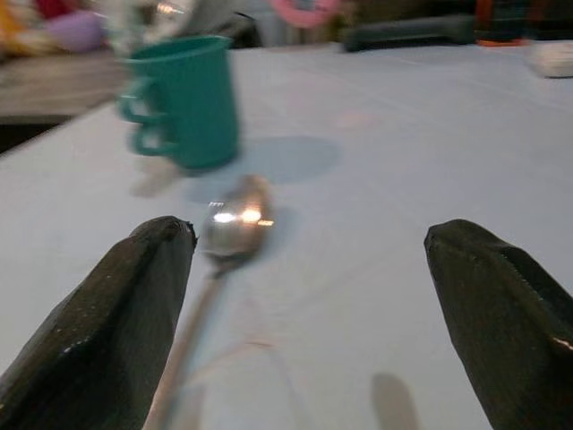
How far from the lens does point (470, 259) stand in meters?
0.08

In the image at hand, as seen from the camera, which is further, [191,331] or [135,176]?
[135,176]

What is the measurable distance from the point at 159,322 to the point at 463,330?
68mm

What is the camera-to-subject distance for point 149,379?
7.2 cm

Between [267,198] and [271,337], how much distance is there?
0.09 meters

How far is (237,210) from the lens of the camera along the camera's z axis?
0.715 feet

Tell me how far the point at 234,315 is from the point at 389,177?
0.497 feet

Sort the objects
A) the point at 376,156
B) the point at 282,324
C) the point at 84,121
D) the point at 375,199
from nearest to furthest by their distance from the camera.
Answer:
1. the point at 282,324
2. the point at 375,199
3. the point at 376,156
4. the point at 84,121

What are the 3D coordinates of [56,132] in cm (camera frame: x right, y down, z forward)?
(-29.0, -9.6, 45.5)

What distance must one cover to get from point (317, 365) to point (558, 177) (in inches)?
8.08

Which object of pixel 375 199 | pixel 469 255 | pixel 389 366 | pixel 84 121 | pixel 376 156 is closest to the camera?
pixel 469 255

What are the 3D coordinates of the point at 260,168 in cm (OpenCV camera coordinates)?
(-2.1, -3.3, 29.6)

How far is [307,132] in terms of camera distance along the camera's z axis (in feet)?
1.14

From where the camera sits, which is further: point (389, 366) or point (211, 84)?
point (211, 84)

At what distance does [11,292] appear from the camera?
0.698 feet

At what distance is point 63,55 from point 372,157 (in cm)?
101.2

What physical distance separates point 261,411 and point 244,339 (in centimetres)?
3.5

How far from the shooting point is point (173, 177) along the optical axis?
0.30 metres

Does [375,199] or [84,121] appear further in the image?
[84,121]

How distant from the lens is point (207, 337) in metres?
0.17

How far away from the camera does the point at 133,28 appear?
27.73 inches

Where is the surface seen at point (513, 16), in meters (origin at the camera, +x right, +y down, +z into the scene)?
(0.303, -0.257, 0.484)

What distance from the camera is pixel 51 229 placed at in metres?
0.26
